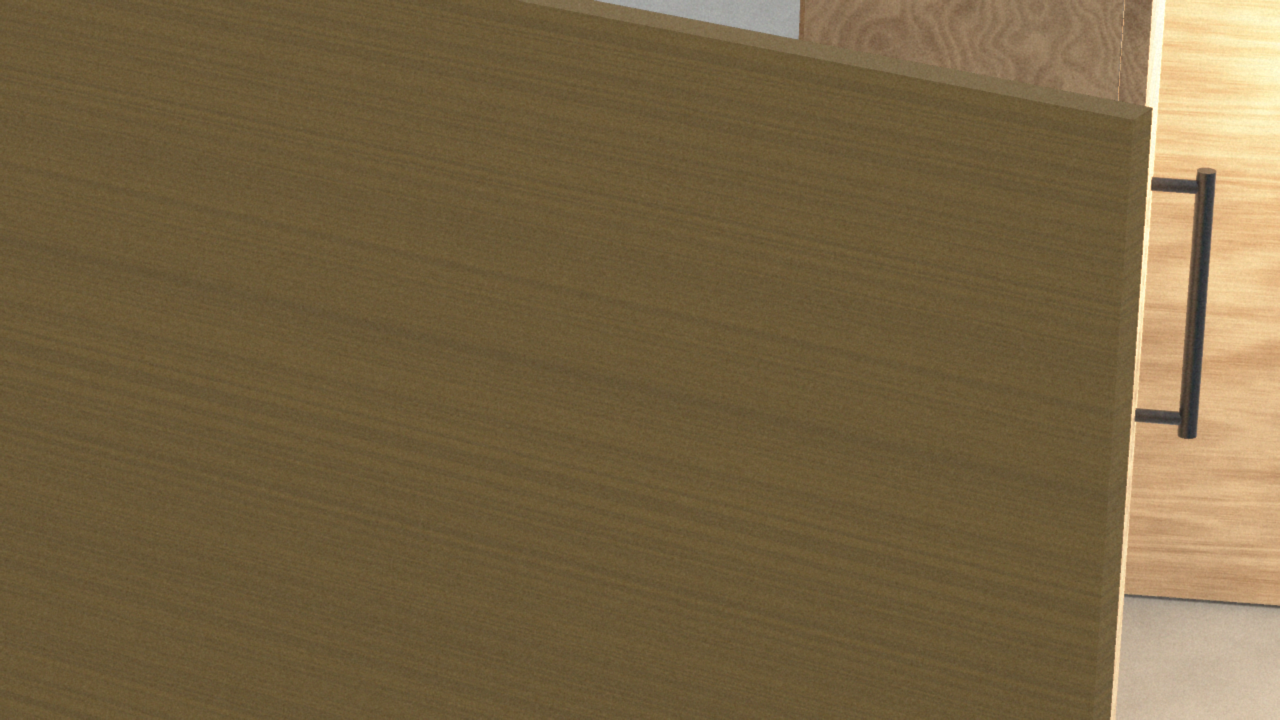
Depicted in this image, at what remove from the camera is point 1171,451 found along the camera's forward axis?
2.912 metres

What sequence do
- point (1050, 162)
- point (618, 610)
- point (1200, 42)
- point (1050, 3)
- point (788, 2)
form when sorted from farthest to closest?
point (788, 2), point (1200, 42), point (1050, 3), point (618, 610), point (1050, 162)

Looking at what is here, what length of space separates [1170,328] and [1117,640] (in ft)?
0.979

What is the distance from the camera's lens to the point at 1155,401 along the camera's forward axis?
2.901m

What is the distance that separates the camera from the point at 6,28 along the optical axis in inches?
88.29

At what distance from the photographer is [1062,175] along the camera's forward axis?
1979 millimetres

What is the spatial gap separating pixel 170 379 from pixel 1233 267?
84.9cm

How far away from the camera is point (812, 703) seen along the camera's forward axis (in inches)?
83.75

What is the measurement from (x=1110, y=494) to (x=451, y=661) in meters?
0.369

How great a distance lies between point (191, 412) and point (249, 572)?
8.3 centimetres

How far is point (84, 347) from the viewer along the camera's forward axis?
228.0 centimetres

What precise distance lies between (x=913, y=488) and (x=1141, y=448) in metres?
0.871

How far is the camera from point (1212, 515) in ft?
9.593

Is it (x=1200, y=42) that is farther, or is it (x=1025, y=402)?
(x=1200, y=42)

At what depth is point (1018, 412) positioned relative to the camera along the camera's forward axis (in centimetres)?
202.5

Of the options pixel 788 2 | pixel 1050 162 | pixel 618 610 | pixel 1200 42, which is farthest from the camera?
pixel 788 2

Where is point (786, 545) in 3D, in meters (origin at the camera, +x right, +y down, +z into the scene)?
(0.066, 0.084, 2.108)

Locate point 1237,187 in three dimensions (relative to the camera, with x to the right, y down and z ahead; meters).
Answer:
(0.364, -0.105, 2.845)

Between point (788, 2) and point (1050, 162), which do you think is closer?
point (1050, 162)

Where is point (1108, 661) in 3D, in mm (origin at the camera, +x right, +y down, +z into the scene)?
(206, 133, 2057)

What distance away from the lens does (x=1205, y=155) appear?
284.0cm

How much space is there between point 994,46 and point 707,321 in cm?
34.4
